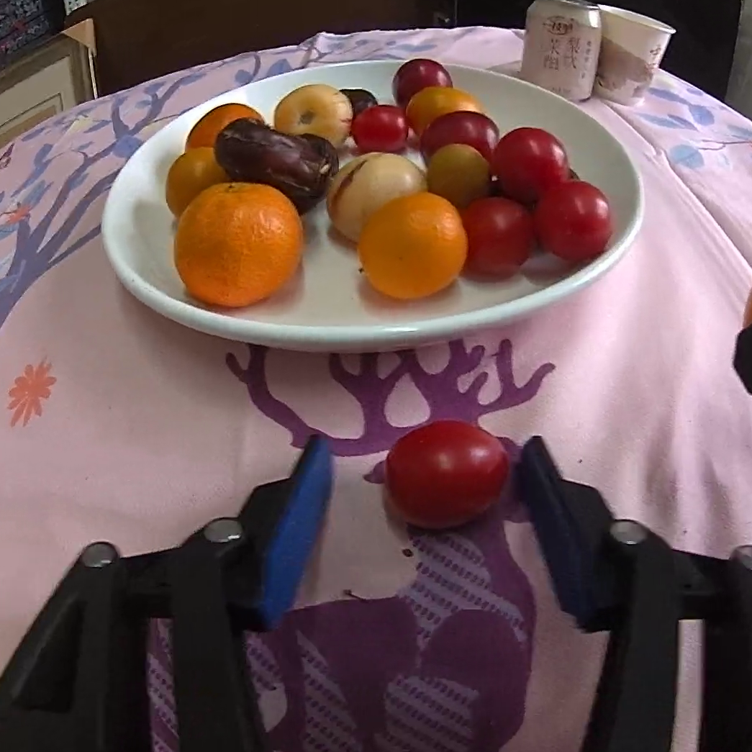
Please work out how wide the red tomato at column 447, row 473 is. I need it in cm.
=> roughly 3.2 centimetres
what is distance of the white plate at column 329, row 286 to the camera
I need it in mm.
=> It's roughly 160 millimetres from the lens.
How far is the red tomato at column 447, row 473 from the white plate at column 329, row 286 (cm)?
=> It comes to 8.8 centimetres.
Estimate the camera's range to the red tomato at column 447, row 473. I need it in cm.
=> Depth: 10.1 centimetres.
